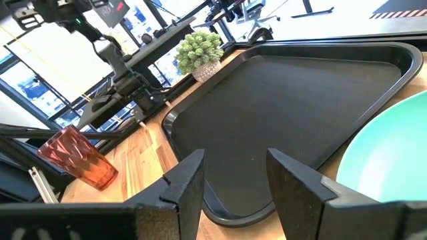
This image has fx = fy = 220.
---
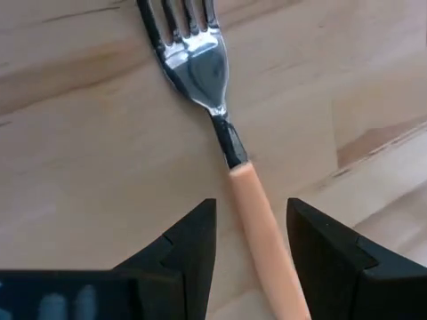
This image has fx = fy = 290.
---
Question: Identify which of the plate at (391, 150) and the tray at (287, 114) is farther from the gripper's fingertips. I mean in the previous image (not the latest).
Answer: The tray.

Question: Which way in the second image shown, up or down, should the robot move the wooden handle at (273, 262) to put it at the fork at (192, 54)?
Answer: Up.

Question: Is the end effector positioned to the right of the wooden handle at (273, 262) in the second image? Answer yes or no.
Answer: No.

